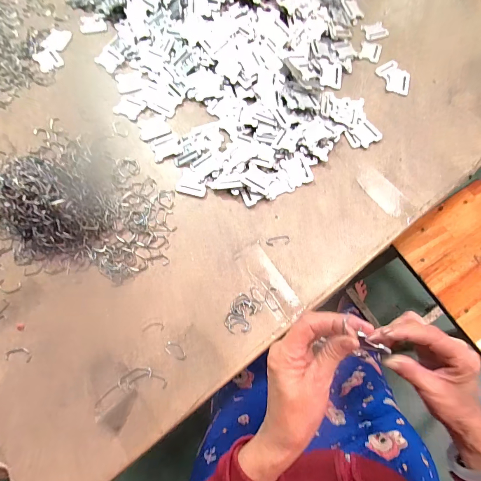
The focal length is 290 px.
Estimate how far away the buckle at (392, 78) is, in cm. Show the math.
Endpoints: (385, 62), (406, 95)
Actual size ≈ 7.8 cm
Size in the image = sqrt((406 - 385)^2 + (95 - 62)^2) = 39 px
Depth = focal length * actual size / size in the image = 290 * 7.8 / 39 = 58.0 cm
